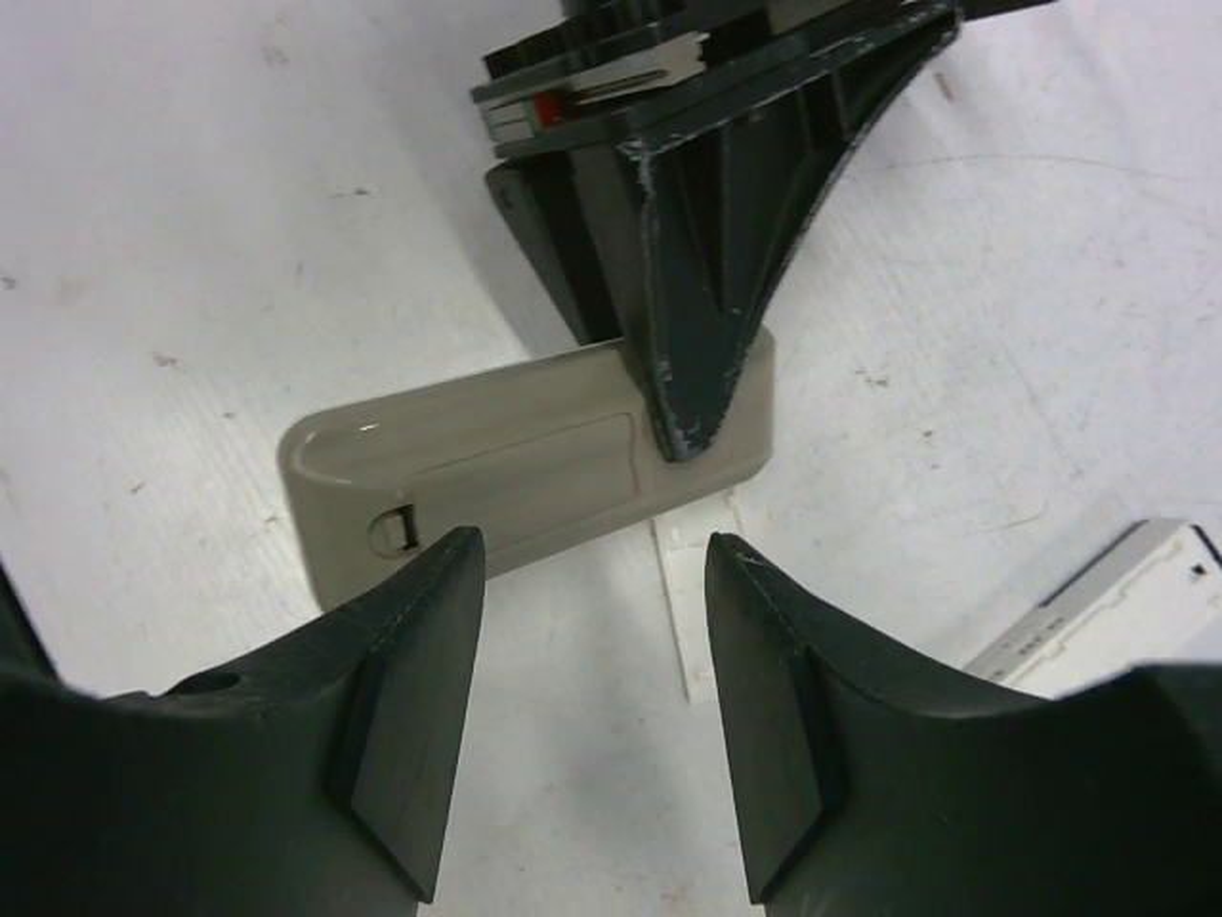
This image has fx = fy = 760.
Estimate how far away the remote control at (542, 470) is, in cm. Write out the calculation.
Real size ≈ 4.5 cm
Endpoints: (516, 365), (562, 549)
Apparent size = sqrt((562 - 516)^2 + (549 - 365)^2) = 190 px
Distance = focal length * real size / apparent size = 760 * 4.5 / 190 = 18.0 cm
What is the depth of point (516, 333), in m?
0.24
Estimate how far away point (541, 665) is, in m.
0.23
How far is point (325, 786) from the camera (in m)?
0.07
